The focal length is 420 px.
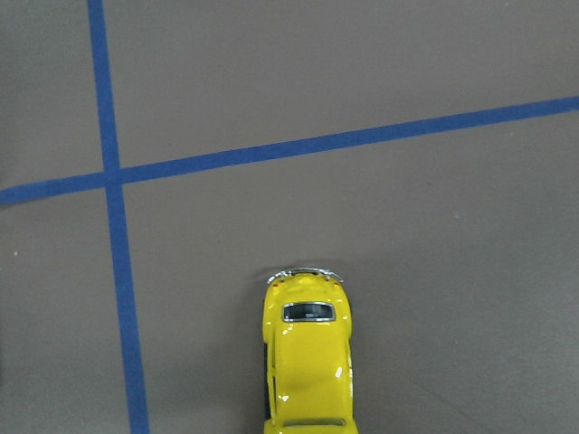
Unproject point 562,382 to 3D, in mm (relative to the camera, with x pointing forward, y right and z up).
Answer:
(229, 150, -92)

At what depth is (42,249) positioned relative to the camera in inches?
9.48

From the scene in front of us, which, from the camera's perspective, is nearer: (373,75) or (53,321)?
(53,321)

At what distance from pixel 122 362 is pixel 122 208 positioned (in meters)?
0.087

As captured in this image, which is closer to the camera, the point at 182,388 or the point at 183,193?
the point at 182,388

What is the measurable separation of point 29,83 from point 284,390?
0.241m

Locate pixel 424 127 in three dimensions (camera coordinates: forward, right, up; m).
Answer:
(0.260, 0.084, 0.055)

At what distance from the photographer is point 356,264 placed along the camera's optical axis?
0.791 feet

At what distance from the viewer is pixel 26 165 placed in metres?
0.251

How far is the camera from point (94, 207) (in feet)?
0.809

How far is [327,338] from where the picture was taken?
0.201 meters

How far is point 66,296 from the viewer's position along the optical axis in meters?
0.236

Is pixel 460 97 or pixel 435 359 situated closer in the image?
pixel 435 359

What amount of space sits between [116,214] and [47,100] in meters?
0.088

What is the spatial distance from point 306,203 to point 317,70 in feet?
0.290

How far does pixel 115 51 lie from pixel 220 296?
0.172 m

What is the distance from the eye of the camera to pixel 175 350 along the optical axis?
0.230 m

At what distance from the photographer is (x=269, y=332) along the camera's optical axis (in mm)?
209

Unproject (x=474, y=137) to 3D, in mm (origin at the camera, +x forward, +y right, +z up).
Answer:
(259, 115, 48)

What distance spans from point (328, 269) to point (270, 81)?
12.4 centimetres

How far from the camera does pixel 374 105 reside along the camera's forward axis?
10.35 inches
